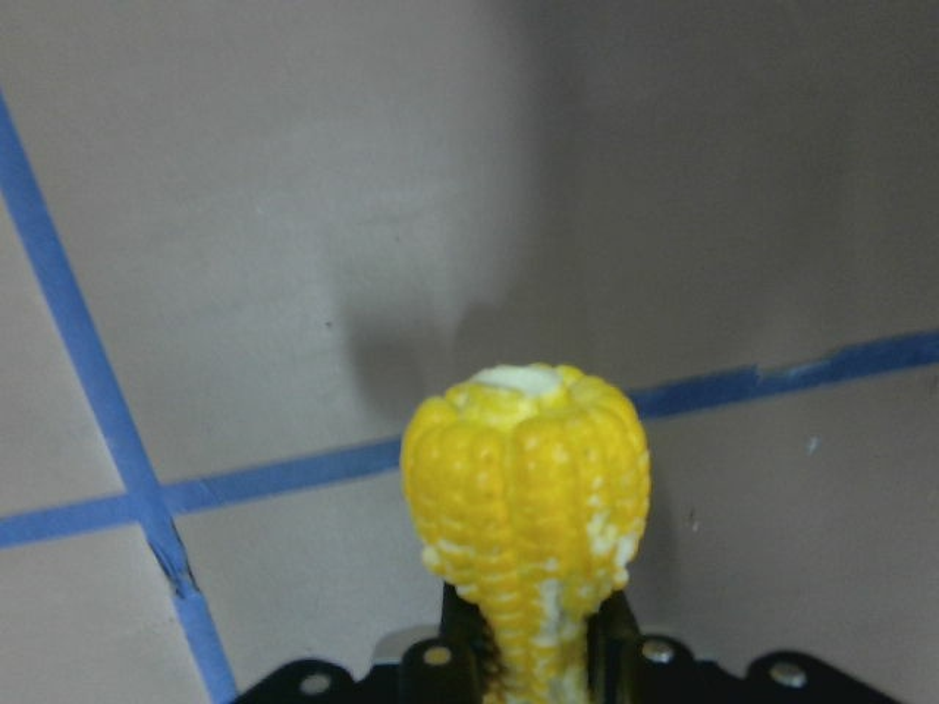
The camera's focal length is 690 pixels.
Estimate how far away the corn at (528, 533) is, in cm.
13.9
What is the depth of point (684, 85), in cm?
17.1
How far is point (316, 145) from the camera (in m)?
0.174
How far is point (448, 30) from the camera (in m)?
0.166
